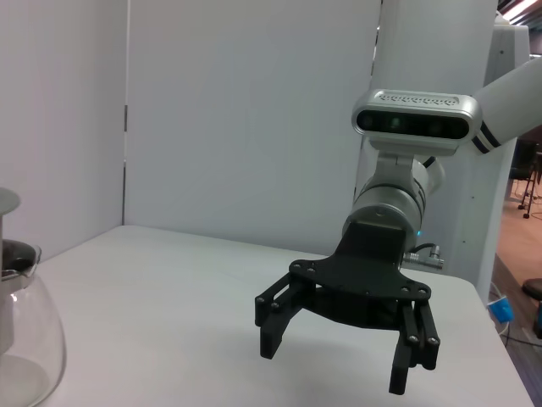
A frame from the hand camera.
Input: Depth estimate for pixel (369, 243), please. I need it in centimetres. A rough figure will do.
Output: 40 cm
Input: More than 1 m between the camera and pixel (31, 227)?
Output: no
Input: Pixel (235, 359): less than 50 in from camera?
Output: yes
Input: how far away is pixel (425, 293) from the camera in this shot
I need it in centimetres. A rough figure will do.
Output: 35 cm
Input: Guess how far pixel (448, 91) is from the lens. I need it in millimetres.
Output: 806 mm
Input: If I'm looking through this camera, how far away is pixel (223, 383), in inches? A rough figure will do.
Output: 18 in
